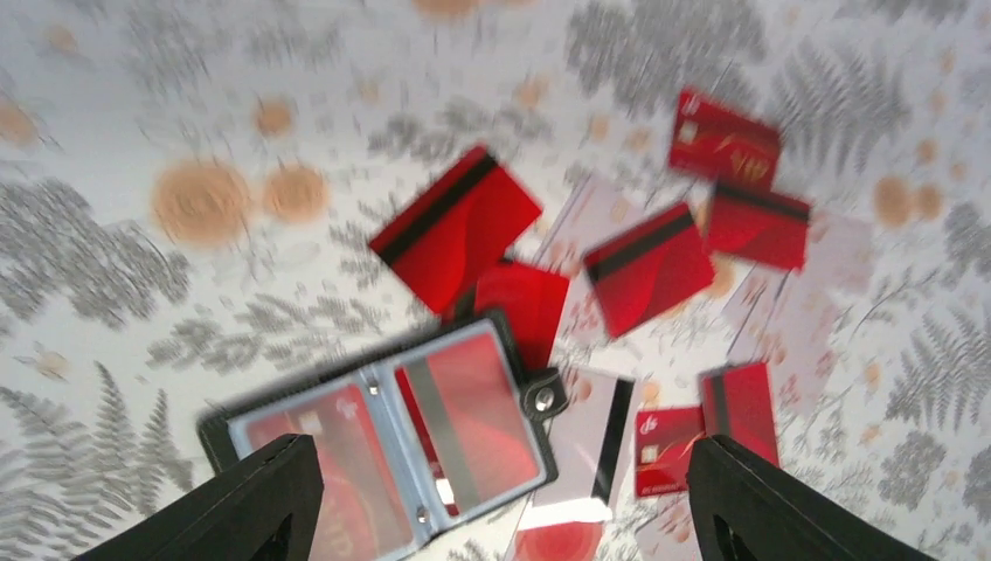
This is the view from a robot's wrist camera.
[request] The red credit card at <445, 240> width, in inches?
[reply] 2.1 inches
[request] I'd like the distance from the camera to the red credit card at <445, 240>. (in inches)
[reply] 10.7 inches
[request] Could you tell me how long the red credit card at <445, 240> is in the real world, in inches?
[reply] 3.3 inches
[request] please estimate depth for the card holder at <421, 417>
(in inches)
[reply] 10.1 inches
